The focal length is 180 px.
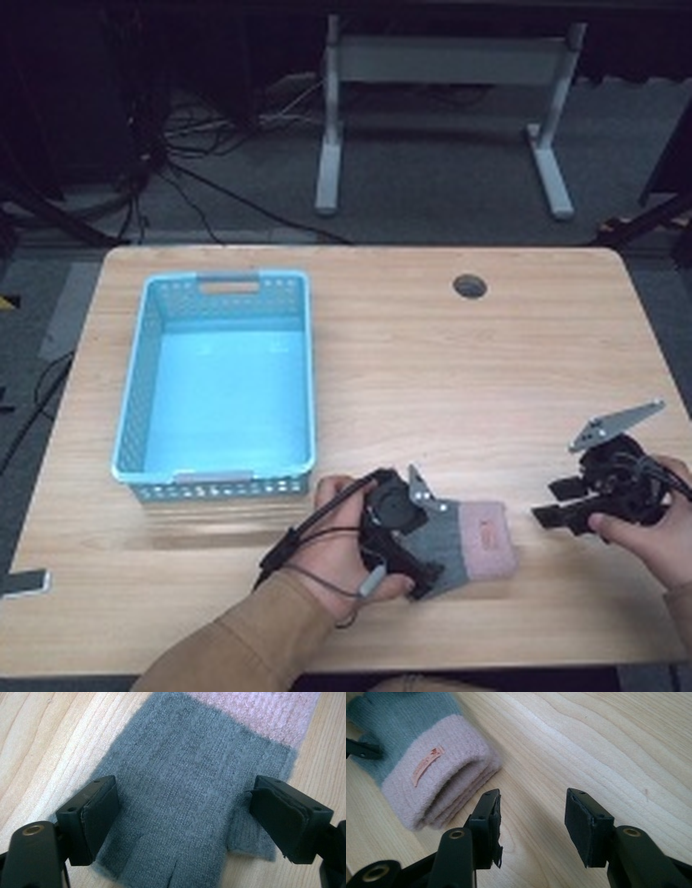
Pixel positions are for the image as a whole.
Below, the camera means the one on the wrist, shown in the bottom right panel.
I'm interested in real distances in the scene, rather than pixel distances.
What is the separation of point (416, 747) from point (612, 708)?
0.526 ft

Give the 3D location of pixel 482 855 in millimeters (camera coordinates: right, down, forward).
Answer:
(-15, 27, 74)

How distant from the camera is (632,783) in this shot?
136mm

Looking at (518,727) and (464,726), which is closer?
(464,726)

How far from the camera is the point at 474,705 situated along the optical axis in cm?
16.8

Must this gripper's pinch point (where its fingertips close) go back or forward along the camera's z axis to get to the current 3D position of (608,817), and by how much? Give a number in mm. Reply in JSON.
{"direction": "back", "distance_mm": 43}

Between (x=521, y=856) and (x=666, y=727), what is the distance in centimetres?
15.4

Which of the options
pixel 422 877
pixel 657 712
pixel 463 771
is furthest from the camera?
pixel 657 712

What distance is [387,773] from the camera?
6.07 inches

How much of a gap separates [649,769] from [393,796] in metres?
0.189

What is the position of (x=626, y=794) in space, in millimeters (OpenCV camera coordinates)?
(83, 3, 135)

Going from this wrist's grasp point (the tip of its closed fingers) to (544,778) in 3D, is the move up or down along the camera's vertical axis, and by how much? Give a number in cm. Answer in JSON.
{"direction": "up", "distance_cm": 1.8}

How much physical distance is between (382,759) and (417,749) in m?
0.059

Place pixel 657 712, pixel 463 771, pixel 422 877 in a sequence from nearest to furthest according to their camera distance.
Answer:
pixel 422 877 → pixel 463 771 → pixel 657 712

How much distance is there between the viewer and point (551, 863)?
0.434 ft

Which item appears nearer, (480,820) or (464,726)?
(480,820)

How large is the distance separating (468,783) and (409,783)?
0.038 meters

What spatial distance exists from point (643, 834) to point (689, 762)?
0.113 metres

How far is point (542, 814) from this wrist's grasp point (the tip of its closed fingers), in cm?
3.1

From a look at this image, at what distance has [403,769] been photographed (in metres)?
0.126

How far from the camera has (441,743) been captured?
4.78 inches

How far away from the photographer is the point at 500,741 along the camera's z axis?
157 millimetres

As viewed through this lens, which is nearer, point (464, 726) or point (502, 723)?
point (464, 726)

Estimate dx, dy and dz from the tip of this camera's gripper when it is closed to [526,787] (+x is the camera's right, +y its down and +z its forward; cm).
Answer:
(-0.2, -1.1, 3.4)

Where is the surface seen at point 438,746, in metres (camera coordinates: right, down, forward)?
(-0.055, -0.030, 0.121)

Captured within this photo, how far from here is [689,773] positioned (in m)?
0.132

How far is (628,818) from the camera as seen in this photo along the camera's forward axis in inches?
5.17
